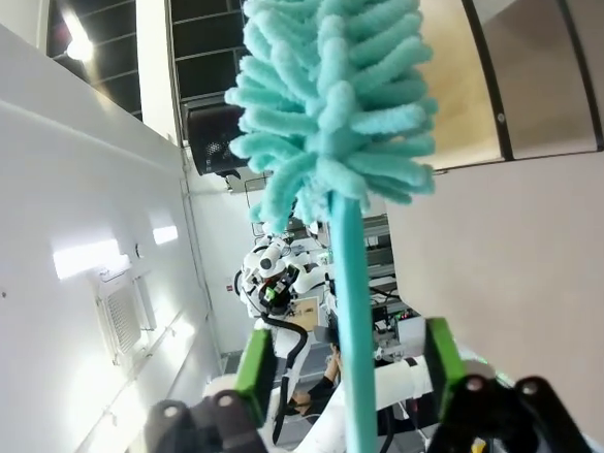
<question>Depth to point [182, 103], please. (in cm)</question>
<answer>Somewhere near 533.9 cm.</answer>
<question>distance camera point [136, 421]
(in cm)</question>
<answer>The camera is 250.4 cm from point [136, 421].</answer>
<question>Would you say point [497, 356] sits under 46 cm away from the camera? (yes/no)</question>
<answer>No</answer>
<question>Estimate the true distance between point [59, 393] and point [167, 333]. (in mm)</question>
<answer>My estimate is 2082 mm.</answer>
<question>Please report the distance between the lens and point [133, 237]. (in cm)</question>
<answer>Maybe 340.2 cm.</answer>
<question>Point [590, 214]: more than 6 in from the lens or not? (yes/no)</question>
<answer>Yes</answer>
